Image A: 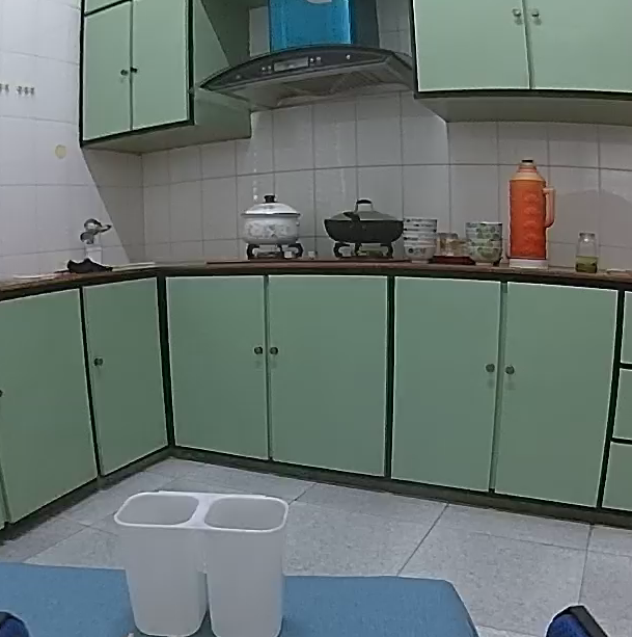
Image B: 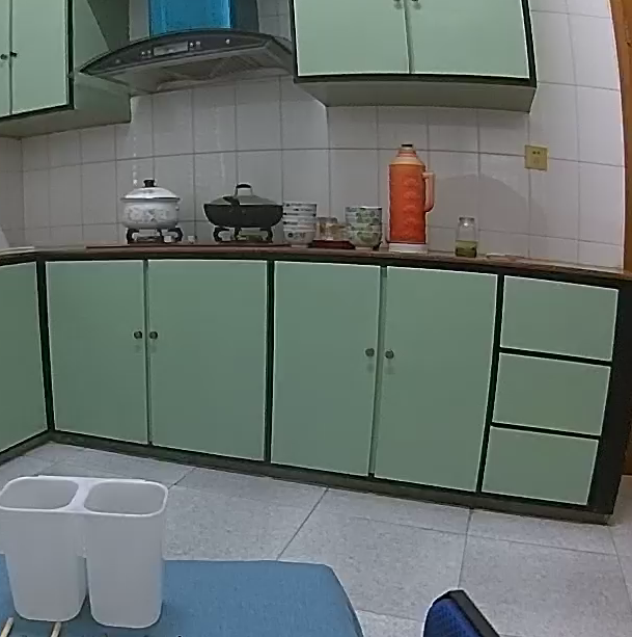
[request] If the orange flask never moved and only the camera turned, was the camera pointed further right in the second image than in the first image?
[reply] yes
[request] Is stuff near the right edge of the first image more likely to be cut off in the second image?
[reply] no
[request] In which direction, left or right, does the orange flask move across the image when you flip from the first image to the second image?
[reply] left
